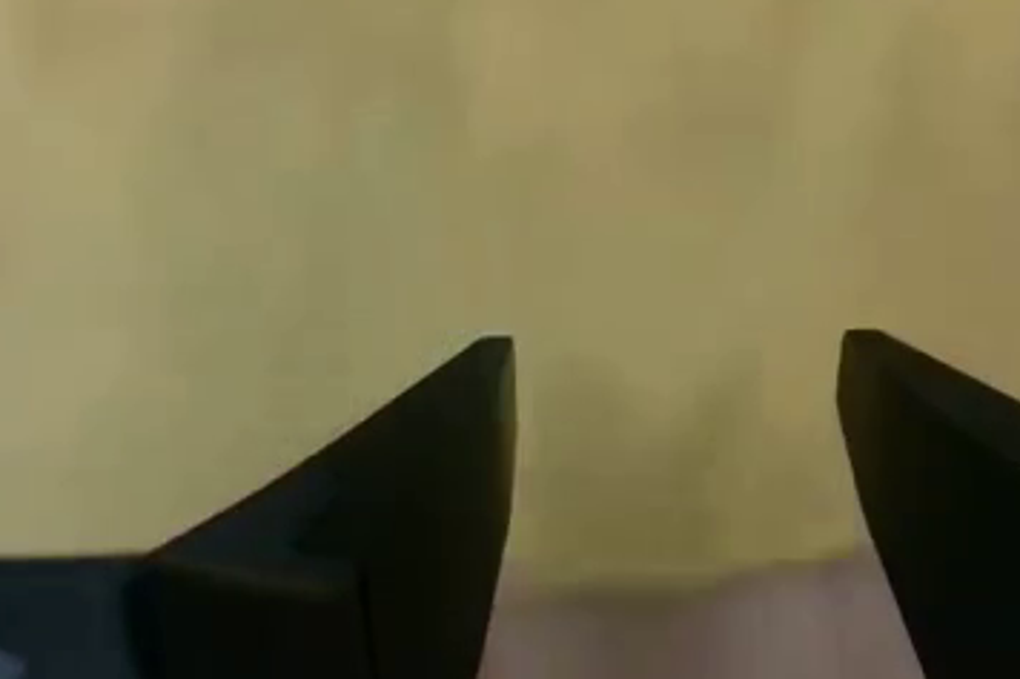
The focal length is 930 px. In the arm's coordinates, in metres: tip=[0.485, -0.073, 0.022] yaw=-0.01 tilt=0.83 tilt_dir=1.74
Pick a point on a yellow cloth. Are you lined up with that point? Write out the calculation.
Yellow cloth: at (666, 47)
Spot straight below the gripper: (688, 415)
Gap right in the picture ~ -0.001 m
Gap up in the picture ~ 0.058 m
Picture right, in the arm's axes = (cos(yaw), sin(yaw)) = (cos(-0.01), sin(-0.01)) = (1.000, -0.010)
Picture up, in the arm's axes = (-sin(yaw), cos(yaw)) = (0.010, 1.000)
Move = gap right * picture right + gap up * picture up = -0.001 * (1.000, -0.010) + 0.058 * (0.010, 1.000) = (0.000, 0.058) m
New position = tip + move = (0.485, -0.073) + (0.000, 0.058) = (0.485, -0.015) m
Length of the move = sqrt(0.000**2 + 0.058**2) = 0.058 m
Lined up (within 0.02 m)? 0.058 >= 0.02, so no
